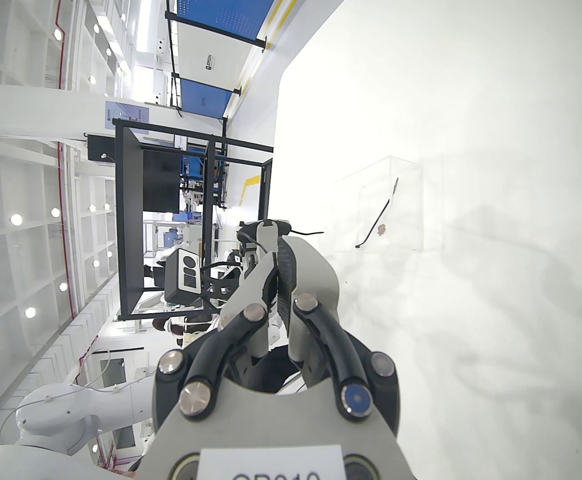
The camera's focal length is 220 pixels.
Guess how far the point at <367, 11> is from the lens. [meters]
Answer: Approximately 0.289 m.
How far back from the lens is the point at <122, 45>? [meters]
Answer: Depth: 3.748 m.
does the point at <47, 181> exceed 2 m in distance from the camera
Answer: Yes.
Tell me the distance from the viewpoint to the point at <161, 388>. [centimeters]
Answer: Around 6.4 cm.
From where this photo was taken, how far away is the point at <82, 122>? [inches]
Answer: 124.1 in from the camera.
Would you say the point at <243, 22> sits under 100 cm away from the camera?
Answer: No.
